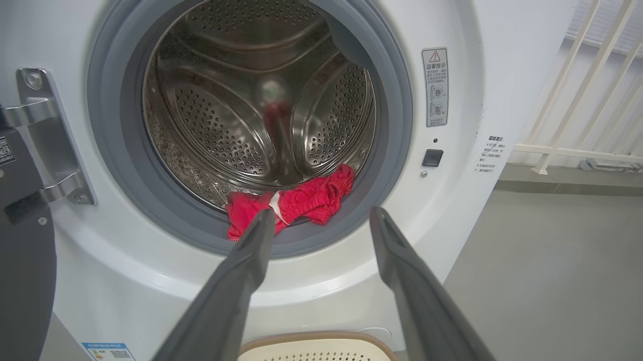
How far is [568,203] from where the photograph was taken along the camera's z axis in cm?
131.6

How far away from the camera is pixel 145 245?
30.3 cm

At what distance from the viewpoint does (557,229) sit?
1.076 m

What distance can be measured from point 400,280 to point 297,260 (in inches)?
11.87

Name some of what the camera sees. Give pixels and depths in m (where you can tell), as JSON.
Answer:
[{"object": "steel drum", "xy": [241, 101], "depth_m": 0.569}, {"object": "door", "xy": [22, 260]}]

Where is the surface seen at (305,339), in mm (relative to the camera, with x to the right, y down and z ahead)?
(-29, 251, 415)

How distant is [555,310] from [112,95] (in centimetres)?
109.4

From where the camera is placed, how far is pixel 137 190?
26.4 cm

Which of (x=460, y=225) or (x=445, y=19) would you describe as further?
(x=460, y=225)

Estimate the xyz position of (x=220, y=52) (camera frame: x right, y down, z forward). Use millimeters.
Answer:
(-217, -301, 504)

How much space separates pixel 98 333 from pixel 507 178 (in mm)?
1757

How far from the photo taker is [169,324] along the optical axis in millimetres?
360

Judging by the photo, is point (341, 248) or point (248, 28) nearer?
point (341, 248)

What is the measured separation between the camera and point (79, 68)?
0.200 metres

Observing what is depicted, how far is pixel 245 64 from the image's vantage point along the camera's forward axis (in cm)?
52.3

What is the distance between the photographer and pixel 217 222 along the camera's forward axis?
13.63 inches

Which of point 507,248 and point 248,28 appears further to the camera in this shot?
point 507,248

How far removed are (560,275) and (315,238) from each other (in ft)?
3.272
